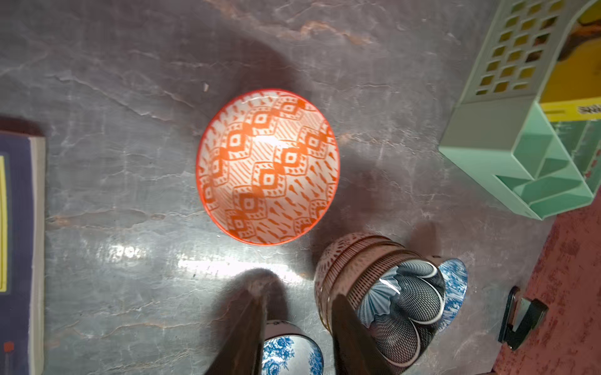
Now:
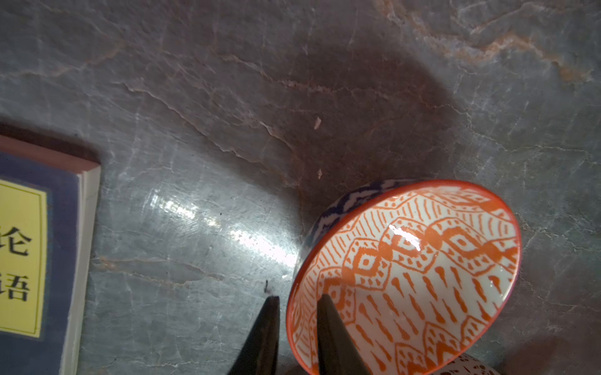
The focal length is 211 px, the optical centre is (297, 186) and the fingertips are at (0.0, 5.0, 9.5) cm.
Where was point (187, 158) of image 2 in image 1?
[115, 123]
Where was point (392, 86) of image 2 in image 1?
[249, 58]
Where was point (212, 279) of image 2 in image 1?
[155, 219]
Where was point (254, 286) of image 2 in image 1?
[192, 219]
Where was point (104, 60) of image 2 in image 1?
[38, 60]
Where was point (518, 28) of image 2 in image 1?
[314, 17]
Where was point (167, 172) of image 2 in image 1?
[101, 136]
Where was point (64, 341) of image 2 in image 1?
[30, 290]
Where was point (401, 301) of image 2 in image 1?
[296, 197]
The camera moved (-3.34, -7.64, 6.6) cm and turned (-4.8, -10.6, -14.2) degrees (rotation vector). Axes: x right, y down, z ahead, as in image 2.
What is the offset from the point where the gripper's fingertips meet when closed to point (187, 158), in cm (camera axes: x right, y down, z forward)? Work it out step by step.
In image 1: (115, 123)
Lens distortion: small
With the camera's turn undone = (115, 123) rotated by (4.8, 10.6, 14.2) degrees = (189, 77)
Disparity in y = 77 - 158 = -81 px
Pixels from centre = 77 - 186 = -109 px
Depth = (focal length * move down - pixels from centre * move ahead) / disparity = (211 * (-7.64) - (-109) * 6.6) / (-81) = (-1612.04 - (-719.4)) / (-81) = -892.64 / (-81) = 11.0 cm
Right of the camera ≈ -5.7 cm
Down from the camera ≈ -1.3 cm
Offset = (right, down, depth) - fingertips = (-5.7, -1.3, 11.0) - (0.0, 5.0, 9.5) = (-5.7, -6.3, 1.5) cm
Would closing now pinch that exact spot? no
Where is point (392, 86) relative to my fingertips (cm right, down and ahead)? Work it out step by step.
In image 1: (249, 58)
Lens distortion: small
With the camera's turn undone = (249, 58) rotated by (4.8, 10.6, 14.2) degrees = (323, 31)
Disparity in x = 323 - 392 = -69 px
Pixels from centre = 323 - 297 = 26 px
Depth = (focal length * move right - pixels from centre * move ahead) / disparity = (211 * (-3.34) - 26 * 6.6) / (-69) = (-704.74 - 171.6) / (-69) = -876.34 / (-69) = 12.7 cm
Right of the camera ≈ 5.7 cm
Down from the camera ≈ -5.6 cm
Offset = (right, down, depth) - fingertips = (5.7, -5.6, 12.7) - (0.0, 5.0, 9.5) = (5.7, -10.6, 3.2) cm
Would closing now pinch that exact spot? no
